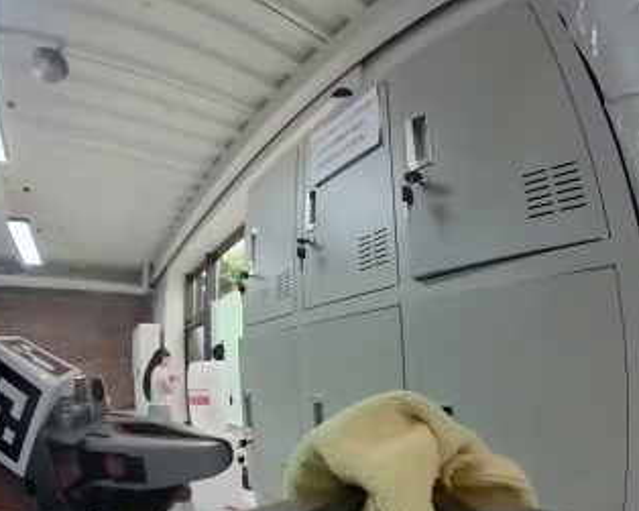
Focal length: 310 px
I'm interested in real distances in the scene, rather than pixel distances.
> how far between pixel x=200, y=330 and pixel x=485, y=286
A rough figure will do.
about 3.9 meters
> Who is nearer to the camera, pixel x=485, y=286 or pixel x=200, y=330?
pixel x=485, y=286
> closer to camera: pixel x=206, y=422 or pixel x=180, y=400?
pixel x=206, y=422
